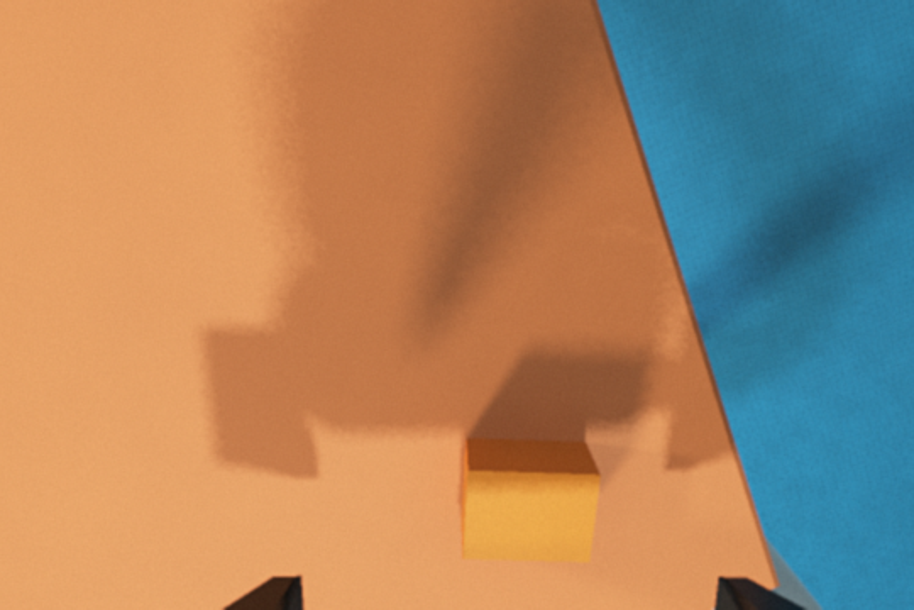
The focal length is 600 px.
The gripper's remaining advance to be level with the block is 0.7 inches.
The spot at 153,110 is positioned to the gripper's left.
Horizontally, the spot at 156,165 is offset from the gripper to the left.
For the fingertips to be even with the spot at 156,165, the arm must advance 1.2 inches.
